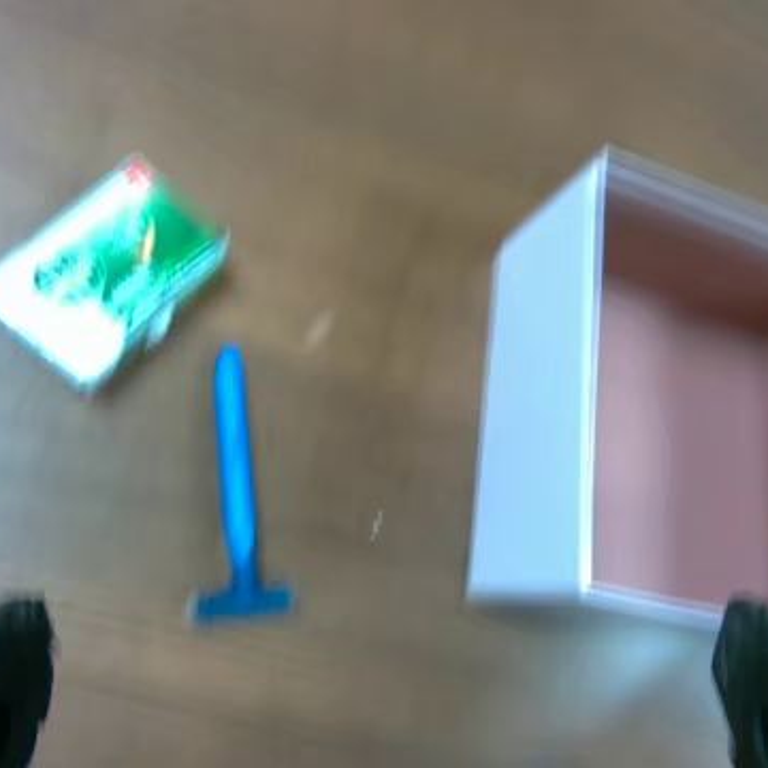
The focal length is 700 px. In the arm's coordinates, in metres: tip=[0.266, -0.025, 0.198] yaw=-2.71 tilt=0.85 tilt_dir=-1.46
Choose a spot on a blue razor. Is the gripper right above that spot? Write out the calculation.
Blue razor: at (250, 598)
Spot straight below the gripper: (207, 626)
Offset right in the picture ≈ 0.015 m
Offset up in the picture ≈ 0.012 m
Picture right, in the arm's axes = (cos(yaw), sin(yaw)) = (cos(-2.71), sin(-2.71)) = (-0.908, -0.418)
Picture up, in the arm's axes = (-sin(yaw), cos(yaw)) = (0.418, -0.908)
Move = offset right * picture right + offset up * picture up = 0.015 * (-0.908, -0.418) + 0.012 * (0.418, -0.908) = (-0.009, -0.017) m
Goal = tip + move = (0.266, -0.025) + (-0.009, -0.017) = (0.257, -0.042) m
Distance to move = sqrt((-0.009)^2 + (-0.017)^2) = 0.019 m
Lined up (within 0.02 m)? 0.019 < 0.02, so yes
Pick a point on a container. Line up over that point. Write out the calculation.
Container: at (700, 476)
Spot straight below the gripper: (207, 626)
Offset right in the picture ≈ 0.268 m
Offset up in the picture ≈ 0.083 m
Picture right, in the arm's axes = (cos(yaw), sin(yaw)) = (cos(-2.71), sin(-2.71)) = (-0.908, -0.418)
Picture up, in the arm's axes = (-sin(yaw), cos(yaw)) = (0.418, -0.908)
Move = offset right * picture right + offset up * picture up = 0.268 * (-0.908, -0.418) + 0.083 * (0.418, -0.908) = (-0.209, -0.187) m
Goal = tip + move = (0.266, -0.025) + (-0.209, -0.187) = (0.057, -0.212) m
Distance to move = sqrt((-0.209)^2 + (-0.187)^2) = 0.280 m
Already lined up (within 0.02 m)? 0.280 >= 0.02, so no
